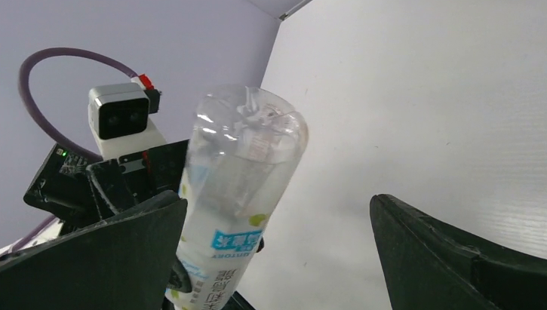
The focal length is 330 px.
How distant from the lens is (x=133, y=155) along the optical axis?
28.9 centimetres

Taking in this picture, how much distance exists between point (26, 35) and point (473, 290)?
899mm

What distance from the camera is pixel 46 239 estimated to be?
386 millimetres

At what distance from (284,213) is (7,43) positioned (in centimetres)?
67.2

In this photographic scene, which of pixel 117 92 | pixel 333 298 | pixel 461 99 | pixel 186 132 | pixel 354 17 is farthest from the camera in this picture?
pixel 186 132

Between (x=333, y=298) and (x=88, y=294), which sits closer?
(x=88, y=294)

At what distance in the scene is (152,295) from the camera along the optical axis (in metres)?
0.12

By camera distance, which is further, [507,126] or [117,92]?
[507,126]

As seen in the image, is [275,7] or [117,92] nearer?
[117,92]

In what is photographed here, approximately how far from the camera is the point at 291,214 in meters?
0.58

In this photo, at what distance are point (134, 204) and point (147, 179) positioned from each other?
0.127 feet

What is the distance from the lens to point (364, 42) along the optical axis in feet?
1.81

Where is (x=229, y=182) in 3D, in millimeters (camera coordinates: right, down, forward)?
(-23, 15, 173)

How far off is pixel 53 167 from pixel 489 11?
1.588 feet

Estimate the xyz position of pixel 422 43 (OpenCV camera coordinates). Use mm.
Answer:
(202, -151, 433)

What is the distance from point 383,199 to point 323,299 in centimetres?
36.0

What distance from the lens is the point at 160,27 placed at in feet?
2.73

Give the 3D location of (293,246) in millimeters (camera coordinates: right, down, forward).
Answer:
(34, 152, 542)

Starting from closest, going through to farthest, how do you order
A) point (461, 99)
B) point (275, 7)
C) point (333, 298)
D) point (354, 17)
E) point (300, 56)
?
point (461, 99) < point (333, 298) < point (354, 17) < point (300, 56) < point (275, 7)

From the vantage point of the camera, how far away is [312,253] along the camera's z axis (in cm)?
49.3

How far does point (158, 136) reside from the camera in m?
0.31

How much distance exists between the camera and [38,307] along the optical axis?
0.203 ft

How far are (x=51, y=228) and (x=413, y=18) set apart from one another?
0.56 metres
